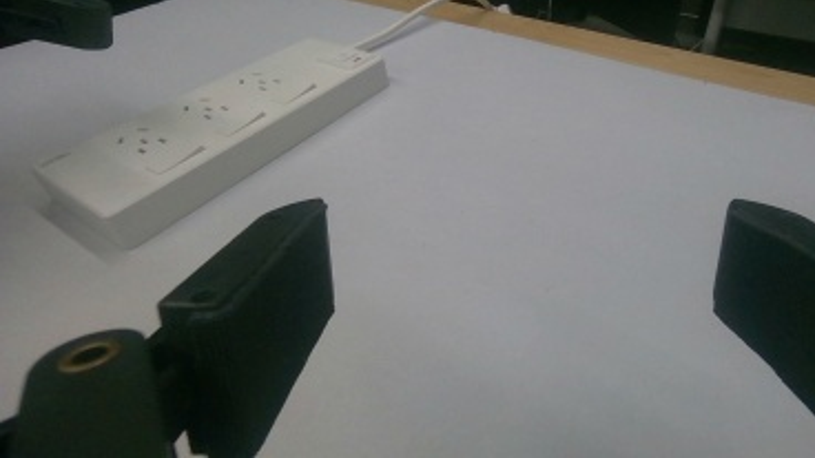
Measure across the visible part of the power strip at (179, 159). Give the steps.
Actual span: about 21.5 cm
Edges: (71, 211), (381, 64)
Apparent span = sqrt((381 - 71)^2 + (211 - 64)^2) = 343 px
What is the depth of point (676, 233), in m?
0.249
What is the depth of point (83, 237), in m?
0.259
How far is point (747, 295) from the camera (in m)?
0.088
